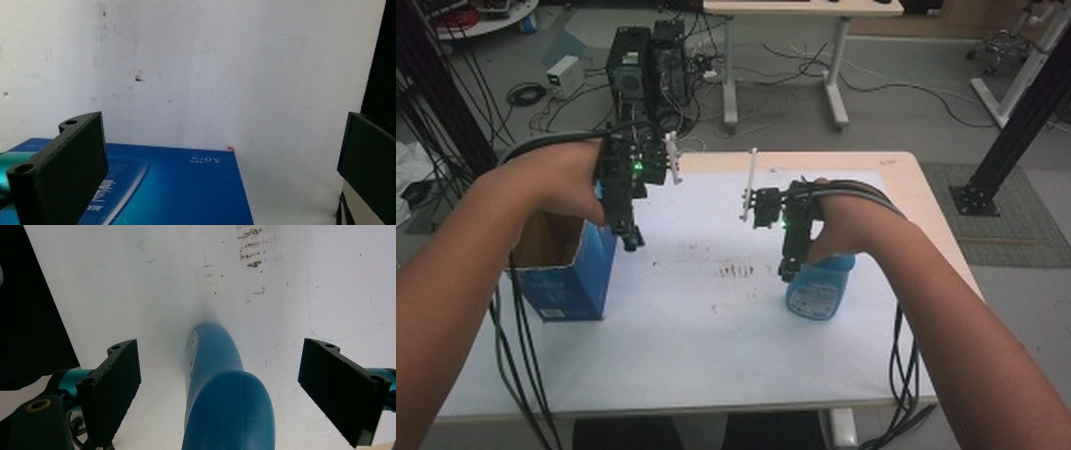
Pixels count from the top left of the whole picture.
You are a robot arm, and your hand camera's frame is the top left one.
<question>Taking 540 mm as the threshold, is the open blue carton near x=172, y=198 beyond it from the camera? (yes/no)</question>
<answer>no</answer>
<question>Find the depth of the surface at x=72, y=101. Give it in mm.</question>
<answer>312 mm</answer>
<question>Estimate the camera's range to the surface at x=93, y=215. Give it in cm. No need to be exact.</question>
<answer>19 cm</answer>
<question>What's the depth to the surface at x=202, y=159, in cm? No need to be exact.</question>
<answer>30 cm</answer>
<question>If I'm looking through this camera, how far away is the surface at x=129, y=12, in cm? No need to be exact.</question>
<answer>29 cm</answer>
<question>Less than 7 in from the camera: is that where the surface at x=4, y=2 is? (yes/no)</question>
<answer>no</answer>
